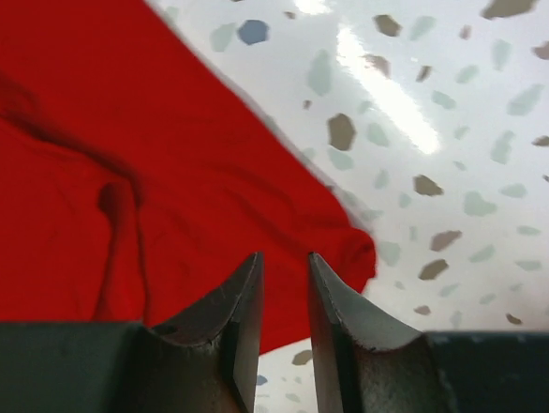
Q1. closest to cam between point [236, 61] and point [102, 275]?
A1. Looks like point [236, 61].

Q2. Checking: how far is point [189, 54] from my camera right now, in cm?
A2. Depth: 19.8 centimetres.

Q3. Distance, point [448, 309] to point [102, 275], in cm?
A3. Estimated: 24.2 centimetres.

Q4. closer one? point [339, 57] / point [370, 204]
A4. point [339, 57]

